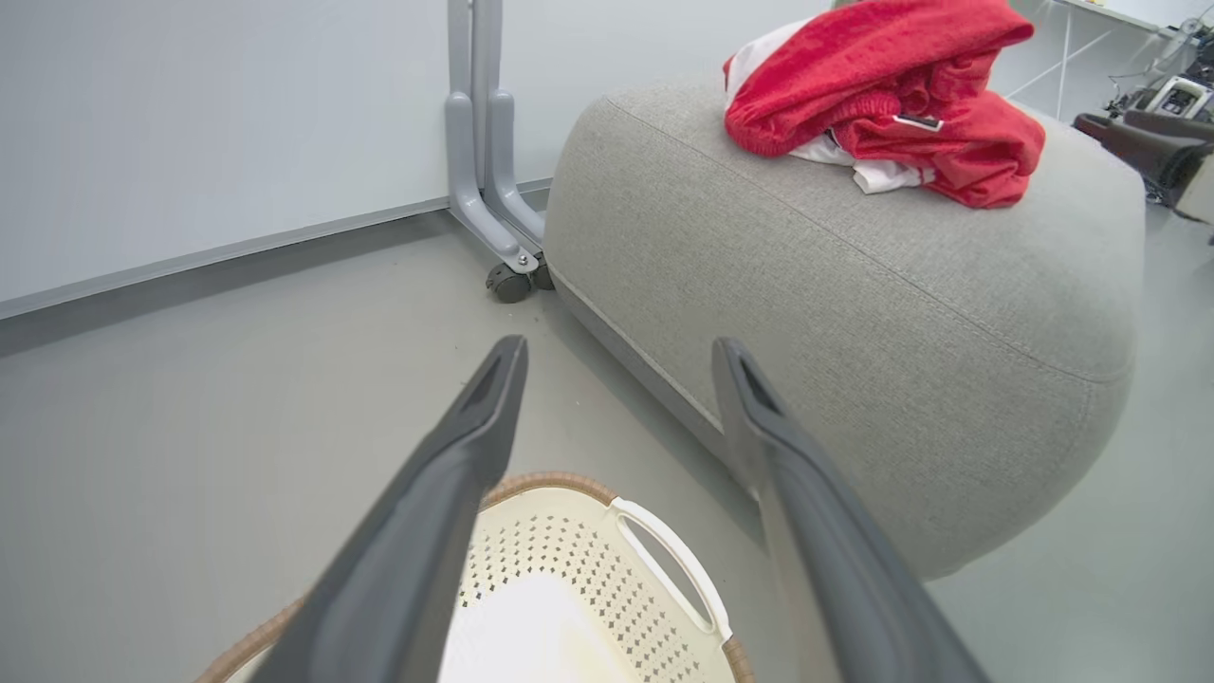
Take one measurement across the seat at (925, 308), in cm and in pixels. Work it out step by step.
True size ≈ 50.3 cm
Opposite edges: (592, 105), (1116, 425)
Apparent size = √((1116 - 592)² + (425 - 105)²) = 614 px
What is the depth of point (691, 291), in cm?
42.6
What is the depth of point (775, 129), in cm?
37.4
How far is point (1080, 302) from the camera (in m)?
0.312
